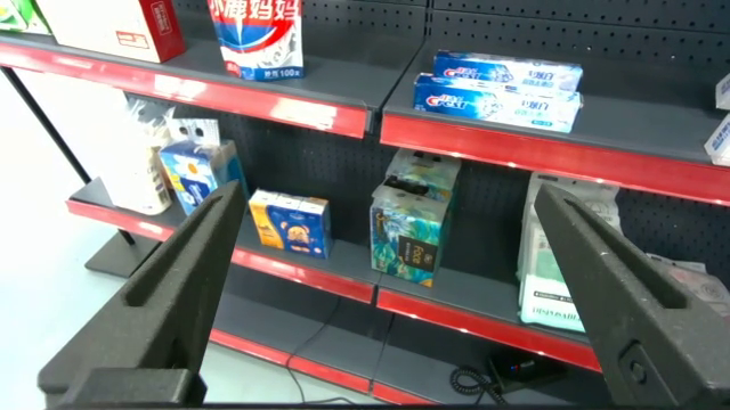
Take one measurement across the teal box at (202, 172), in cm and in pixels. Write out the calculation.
Real size ≈ 14.7 cm
Edge pixels: (172, 181), (239, 163)
Apparent size = √((239 − 172)² + (181 − 163)²) = 69 px
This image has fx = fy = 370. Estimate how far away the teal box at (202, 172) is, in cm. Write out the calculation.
Distance = focal length × real size / apparent size = 370 × 14.7 / 69 = 78.8 cm
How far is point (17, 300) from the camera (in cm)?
123.5
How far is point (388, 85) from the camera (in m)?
0.548
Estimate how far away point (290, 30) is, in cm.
51.9
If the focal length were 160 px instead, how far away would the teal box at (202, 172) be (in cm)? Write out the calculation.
Distance = focal length × real size / apparent size = 160 × 14.7 / 69 = 34.1 cm
